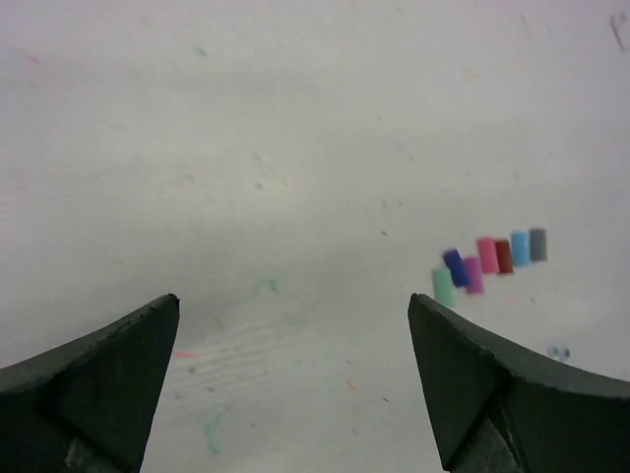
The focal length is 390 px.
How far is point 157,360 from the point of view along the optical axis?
0.123 meters

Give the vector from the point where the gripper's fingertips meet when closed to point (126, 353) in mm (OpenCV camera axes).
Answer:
(-44, 6, -47)

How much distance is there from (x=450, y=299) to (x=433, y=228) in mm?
59

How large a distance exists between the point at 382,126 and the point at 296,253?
0.117 meters

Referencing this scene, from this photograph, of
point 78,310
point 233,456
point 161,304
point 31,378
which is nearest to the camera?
point 31,378

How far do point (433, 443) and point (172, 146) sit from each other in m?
0.285

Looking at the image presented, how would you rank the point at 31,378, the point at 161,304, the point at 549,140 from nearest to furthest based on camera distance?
the point at 31,378 < the point at 161,304 < the point at 549,140

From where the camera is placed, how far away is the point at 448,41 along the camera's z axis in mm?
322

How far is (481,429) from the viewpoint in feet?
0.288

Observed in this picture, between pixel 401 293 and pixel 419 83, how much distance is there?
167 millimetres

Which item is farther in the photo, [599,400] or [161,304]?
[161,304]

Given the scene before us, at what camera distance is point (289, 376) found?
246 millimetres

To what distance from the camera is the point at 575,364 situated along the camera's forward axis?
0.382 meters

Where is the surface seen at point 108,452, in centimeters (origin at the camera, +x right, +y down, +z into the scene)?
(-5.2, 5.2, 9.3)

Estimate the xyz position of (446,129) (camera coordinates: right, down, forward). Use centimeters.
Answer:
(10.4, -9.1, 31.6)

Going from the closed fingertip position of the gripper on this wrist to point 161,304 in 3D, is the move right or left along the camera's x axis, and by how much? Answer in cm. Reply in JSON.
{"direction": "left", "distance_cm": 4.6}

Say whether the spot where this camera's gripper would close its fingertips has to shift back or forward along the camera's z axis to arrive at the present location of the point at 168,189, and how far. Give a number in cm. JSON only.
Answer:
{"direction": "forward", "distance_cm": 7.0}

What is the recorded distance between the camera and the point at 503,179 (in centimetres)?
34.5

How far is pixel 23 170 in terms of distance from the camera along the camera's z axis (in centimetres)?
18.8

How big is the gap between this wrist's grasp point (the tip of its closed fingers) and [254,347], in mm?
104

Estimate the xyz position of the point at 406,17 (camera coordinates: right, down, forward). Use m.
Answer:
(0.067, -0.176, 0.302)

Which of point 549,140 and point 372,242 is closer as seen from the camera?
point 372,242

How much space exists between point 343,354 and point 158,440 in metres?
0.122

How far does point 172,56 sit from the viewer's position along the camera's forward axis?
0.729 feet

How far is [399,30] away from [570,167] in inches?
9.27

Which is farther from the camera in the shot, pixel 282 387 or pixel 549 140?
pixel 549 140

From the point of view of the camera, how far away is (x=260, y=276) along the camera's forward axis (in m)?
0.240
